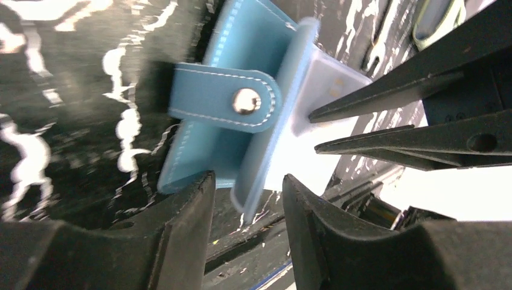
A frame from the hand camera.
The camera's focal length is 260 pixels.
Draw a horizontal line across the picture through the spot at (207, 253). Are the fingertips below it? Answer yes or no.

No.

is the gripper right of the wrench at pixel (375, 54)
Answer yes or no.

no

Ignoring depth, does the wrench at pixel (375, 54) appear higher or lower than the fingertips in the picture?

Higher.

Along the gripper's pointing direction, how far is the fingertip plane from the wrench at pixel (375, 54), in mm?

Roughly 148 mm.

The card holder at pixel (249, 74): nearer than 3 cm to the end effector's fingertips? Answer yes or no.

no

